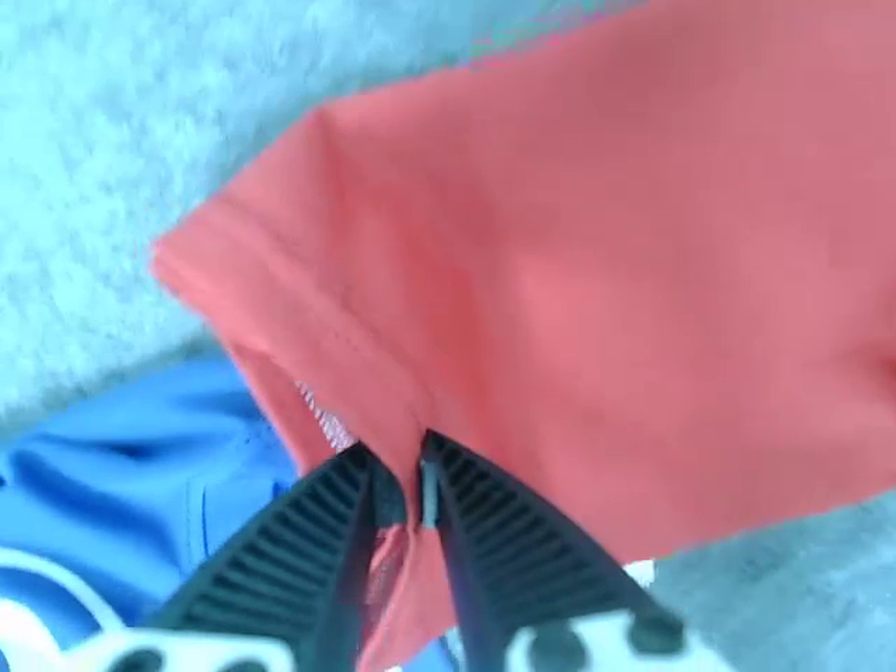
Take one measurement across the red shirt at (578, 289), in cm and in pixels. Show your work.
Real size ~ 13.7 cm
Edge pixels: (497, 59), (671, 551)
Size in pixels = sqrt((671 - 497)**2 + (551 - 59)**2) = 522 px
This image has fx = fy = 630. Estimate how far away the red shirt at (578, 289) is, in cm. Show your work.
Distance from the camera = focal length * real size / size in pixels = 630 * 13.7 / 522 = 16.5 cm
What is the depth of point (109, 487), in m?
0.177
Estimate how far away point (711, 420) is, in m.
0.166
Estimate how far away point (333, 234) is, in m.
0.147
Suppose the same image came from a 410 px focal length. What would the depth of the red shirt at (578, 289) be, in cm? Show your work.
Distance from the camera = focal length * real size / size in pixels = 410 * 13.7 / 522 = 10.8 cm
